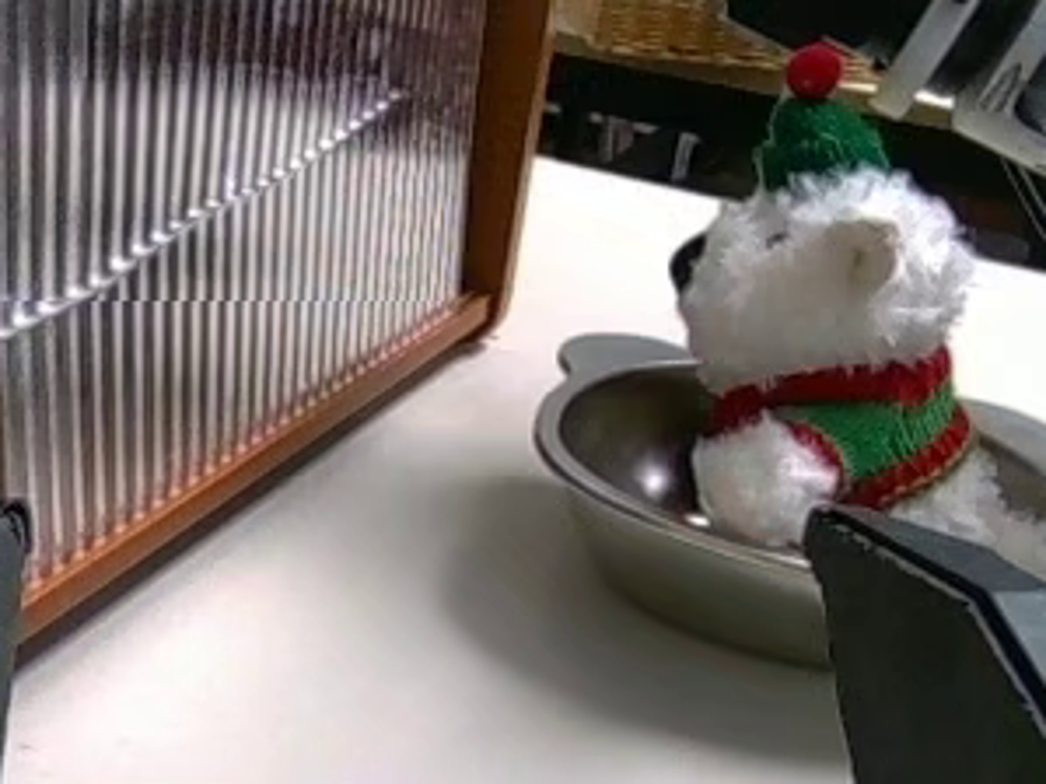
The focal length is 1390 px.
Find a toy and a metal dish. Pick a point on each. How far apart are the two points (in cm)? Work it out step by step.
Toy: pixel (827, 285), depth ≈ 33.8 cm
Metal dish: pixel (617, 432), depth ≈ 38.7 cm
Offset in the image plane ≈ 5.4 cm
Depth offset = 38.7 - 33.8 = 4.9 cm
Total distance = √(offset in the image plane² + depth offset²) = √(5.4² + 4.9²) = 7.3 cm
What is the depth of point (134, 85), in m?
0.297
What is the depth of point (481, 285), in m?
0.514
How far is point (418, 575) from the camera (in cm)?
35.4
